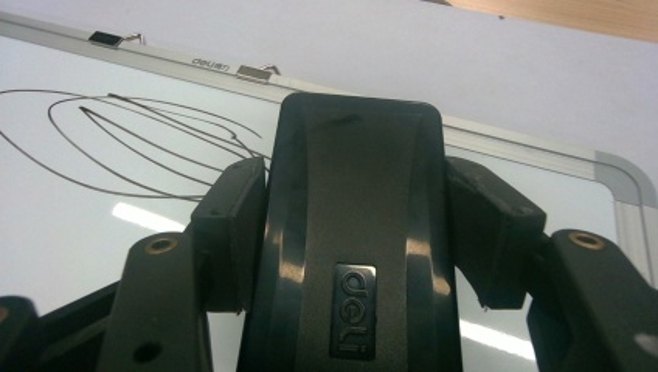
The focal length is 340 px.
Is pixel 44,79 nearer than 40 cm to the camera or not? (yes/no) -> yes
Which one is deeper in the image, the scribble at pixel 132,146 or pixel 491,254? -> Measured from the camera, the farther of pixel 491,254 and the scribble at pixel 132,146 is the scribble at pixel 132,146.
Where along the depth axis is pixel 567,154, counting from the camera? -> Looking through the camera, pixel 567,154 is about 16.4 cm away.
